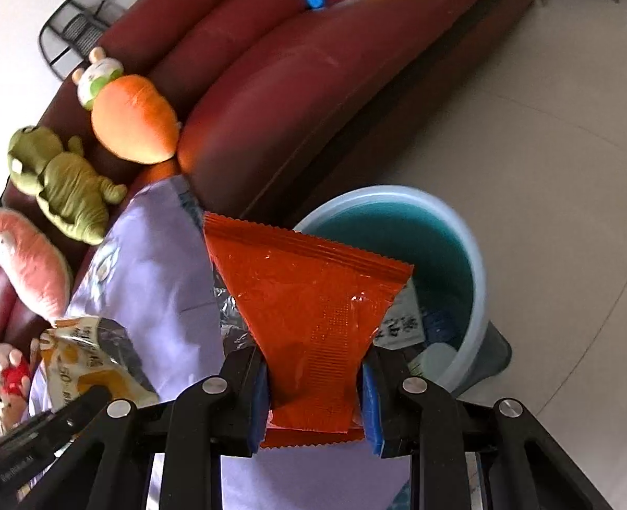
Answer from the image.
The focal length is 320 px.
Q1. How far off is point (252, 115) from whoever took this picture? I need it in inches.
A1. About 23.9 in.

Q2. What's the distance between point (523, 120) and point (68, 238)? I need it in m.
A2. About 1.527 m.

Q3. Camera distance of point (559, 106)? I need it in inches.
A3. About 25.3 in.

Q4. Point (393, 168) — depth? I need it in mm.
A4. About 892 mm.

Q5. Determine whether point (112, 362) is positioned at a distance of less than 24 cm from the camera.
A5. Yep.

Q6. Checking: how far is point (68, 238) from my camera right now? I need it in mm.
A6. About 910 mm.

